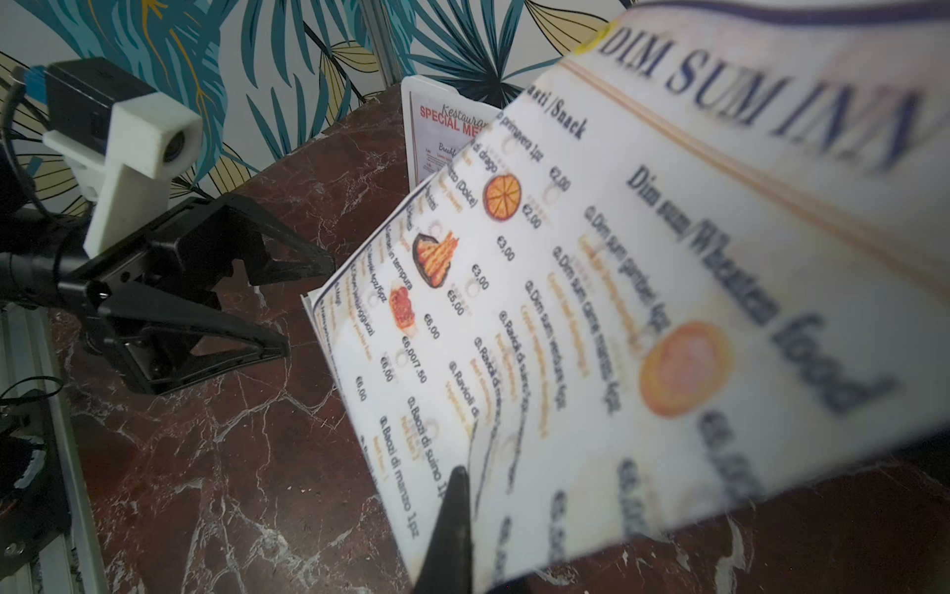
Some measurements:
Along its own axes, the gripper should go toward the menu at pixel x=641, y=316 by 3.7 cm right and 5.1 cm up.
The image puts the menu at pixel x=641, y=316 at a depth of 7.2 cm.
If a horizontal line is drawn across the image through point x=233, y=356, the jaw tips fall below it.
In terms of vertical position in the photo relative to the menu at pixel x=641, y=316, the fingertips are further down.
